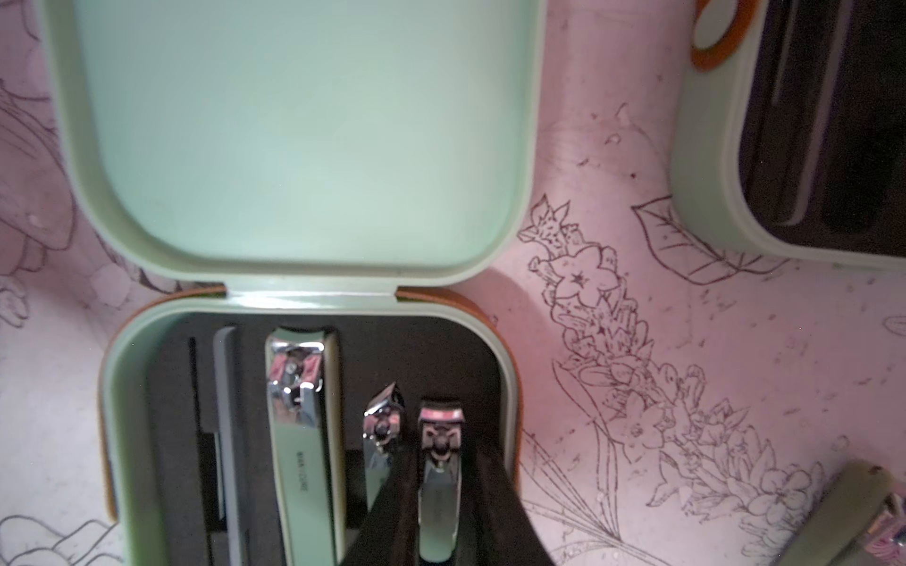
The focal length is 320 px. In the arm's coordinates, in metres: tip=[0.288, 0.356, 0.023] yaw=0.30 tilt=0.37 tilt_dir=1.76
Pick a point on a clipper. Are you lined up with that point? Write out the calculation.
Clipper: pixel (441, 431)
Going straight down, the gripper lands at: (446, 433)
Error right in the picture ≈ -0.002 m
Error up in the picture ≈ 0.012 m
Picture right, in the arm's axes = (cos(yaw), sin(yaw)) = (cos(0.30), sin(0.30)) = (0.955, 0.296)
Picture up, in the arm's axes = (-sin(yaw), cos(yaw)) = (-0.296, 0.955)
Move = error right × picture right + error up × picture up = -0.002 × (0.955, 0.296) + 0.012 × (-0.296, 0.955) = (-0.005, 0.011) m
Target = tip + move = (0.288, 0.356) + (-0.005, 0.011) = (0.283, 0.367) m
Length of the move = √((-0.005)² + 0.011²) = 0.012 m
Lined up (within 0.02 m)? 0.012 < 0.02, so yes
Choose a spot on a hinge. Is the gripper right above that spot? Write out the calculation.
Hinge: pixel (314, 294)
Going straight down, the gripper lands at: (446, 433)
Error right in the picture ≈ -0.035 m
Error up in the picture ≈ 0.047 m
Picture right, in the arm's axes = (cos(yaw), sin(yaw)) = (cos(0.30), sin(0.30)) = (0.955, 0.296)
Picture up, in the arm's axes = (-sin(yaw), cos(yaw)) = (-0.296, 0.955)
Move = error right × picture right + error up × picture up = -0.035 × (0.955, 0.296) + 0.047 × (-0.296, 0.955) = (-0.047, 0.035) m
Target = tip + move = (0.288, 0.356) + (-0.047, 0.035) = (0.241, 0.391) m
Length of the move = √((-0.047)² + 0.035²) = 0.059 m
Lined up (within 0.02 m)? 0.059 ≥ 0.02, so no
